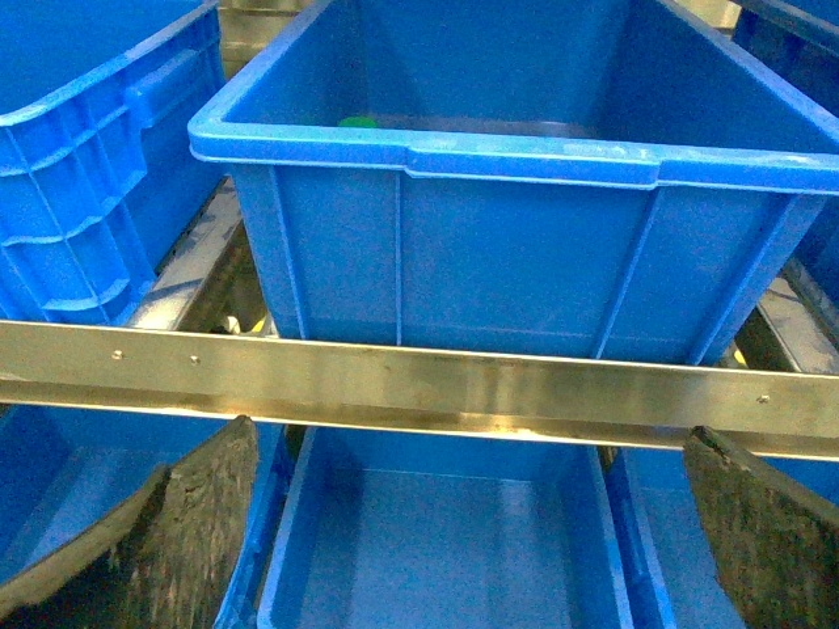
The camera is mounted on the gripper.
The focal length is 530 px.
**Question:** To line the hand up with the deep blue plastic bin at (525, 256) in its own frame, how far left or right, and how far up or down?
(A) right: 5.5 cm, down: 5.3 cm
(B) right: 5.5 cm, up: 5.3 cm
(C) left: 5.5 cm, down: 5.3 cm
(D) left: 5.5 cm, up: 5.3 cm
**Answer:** A

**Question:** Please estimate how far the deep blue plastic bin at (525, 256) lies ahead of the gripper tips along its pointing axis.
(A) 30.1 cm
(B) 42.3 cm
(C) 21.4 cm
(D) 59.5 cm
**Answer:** C

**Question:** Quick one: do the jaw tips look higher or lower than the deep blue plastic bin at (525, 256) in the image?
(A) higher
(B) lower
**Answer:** B

